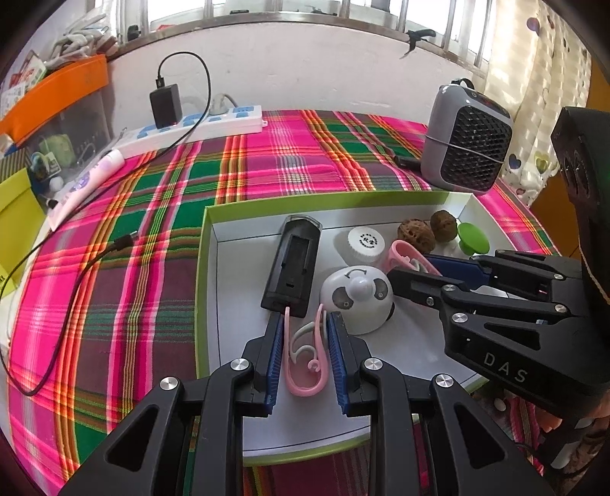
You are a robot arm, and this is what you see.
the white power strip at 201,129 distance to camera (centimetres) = 27.9
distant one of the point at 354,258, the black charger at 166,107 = black charger at 166,107
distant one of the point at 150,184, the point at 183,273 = point at 150,184
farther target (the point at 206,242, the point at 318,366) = point at 206,242
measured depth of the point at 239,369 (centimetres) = 7.5
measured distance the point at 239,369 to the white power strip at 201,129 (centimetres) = 33.1
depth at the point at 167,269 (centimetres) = 15.3
